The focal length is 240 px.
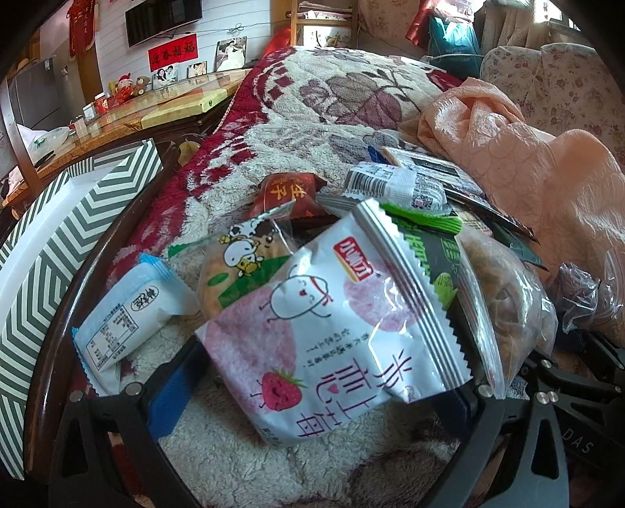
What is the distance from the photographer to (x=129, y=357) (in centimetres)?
9.9

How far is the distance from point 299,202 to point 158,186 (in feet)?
0.57

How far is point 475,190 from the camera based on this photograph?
0.18 meters

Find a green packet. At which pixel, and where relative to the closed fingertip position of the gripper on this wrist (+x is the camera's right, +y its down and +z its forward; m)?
(438, 250), offset (0.048, -0.042, -0.051)

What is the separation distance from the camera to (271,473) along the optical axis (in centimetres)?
7.0

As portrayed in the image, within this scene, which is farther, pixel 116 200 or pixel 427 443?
pixel 116 200

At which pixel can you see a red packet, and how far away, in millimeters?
(289,194), 127 millimeters

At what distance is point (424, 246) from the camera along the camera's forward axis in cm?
7.6

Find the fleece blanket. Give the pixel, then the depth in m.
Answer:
(274,461), 0.073 m

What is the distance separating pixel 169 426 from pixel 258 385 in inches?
1.58

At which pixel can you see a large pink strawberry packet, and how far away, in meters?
[328, 324], 0.062 meters

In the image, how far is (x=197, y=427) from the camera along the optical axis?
0.08 m

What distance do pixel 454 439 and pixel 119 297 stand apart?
0.18 m

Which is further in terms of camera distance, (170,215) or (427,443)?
(170,215)

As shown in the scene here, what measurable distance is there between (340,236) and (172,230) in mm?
141

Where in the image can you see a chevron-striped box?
(59, 242)

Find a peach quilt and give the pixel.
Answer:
(547, 172)

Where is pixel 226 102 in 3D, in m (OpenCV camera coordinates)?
(-0.207, -0.419, 0.468)

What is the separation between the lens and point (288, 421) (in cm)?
6.5

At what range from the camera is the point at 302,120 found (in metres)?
0.32

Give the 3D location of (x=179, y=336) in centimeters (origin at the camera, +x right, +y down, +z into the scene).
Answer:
(-6.6, 3.4, 10.7)

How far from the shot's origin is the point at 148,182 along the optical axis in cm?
17.5

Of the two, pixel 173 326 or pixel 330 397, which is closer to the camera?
pixel 330 397
